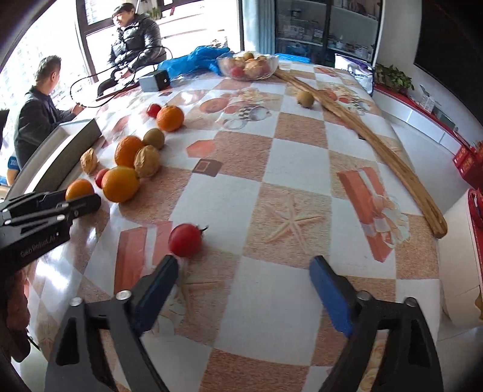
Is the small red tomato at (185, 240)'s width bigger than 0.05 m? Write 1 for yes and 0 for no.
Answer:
0
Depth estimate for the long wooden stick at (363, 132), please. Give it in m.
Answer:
0.188
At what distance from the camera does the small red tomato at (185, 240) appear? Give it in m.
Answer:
0.112
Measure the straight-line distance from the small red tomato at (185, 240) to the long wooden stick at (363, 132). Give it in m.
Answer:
0.235
